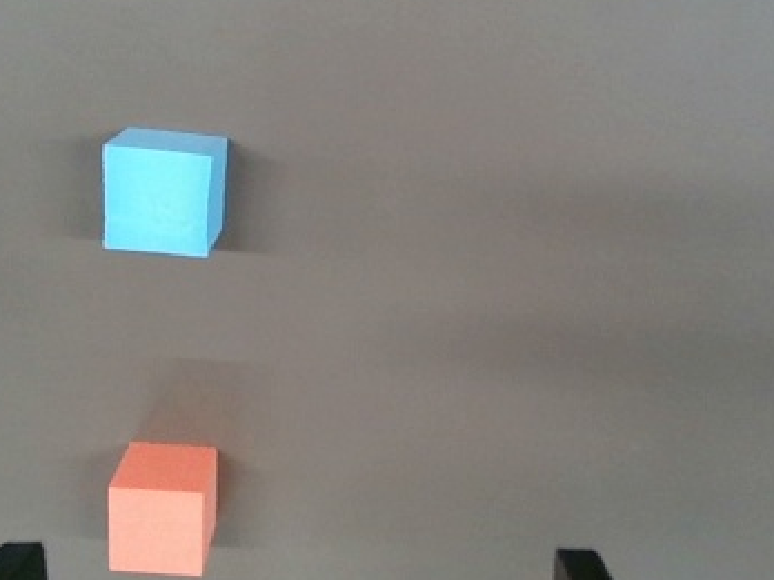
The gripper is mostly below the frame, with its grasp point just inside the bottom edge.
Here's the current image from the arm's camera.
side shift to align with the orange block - 11.6 cm to the left
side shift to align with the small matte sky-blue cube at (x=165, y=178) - 9.8 cm to the left
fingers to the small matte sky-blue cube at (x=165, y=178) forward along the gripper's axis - 33.0 cm
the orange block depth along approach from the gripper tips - 38.6 cm
